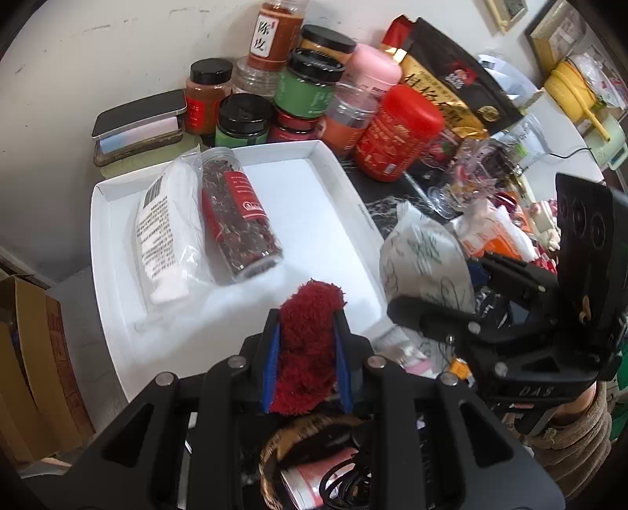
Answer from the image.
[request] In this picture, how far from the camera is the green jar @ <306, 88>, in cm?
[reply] 23.3 cm from the camera.
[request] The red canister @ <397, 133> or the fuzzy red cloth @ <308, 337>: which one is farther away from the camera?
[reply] The red canister, it's more distant.
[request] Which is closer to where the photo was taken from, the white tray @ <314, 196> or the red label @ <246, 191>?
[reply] The red label is nearer the lens.
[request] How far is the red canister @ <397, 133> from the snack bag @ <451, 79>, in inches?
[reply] Straight line: 6.8 in.
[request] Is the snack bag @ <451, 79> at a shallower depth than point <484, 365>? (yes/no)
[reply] No.
